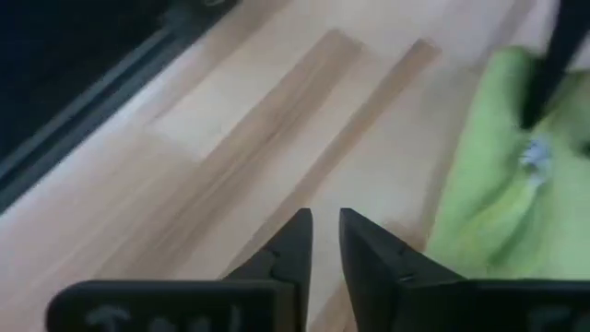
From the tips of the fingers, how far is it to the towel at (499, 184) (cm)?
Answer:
9.4 cm
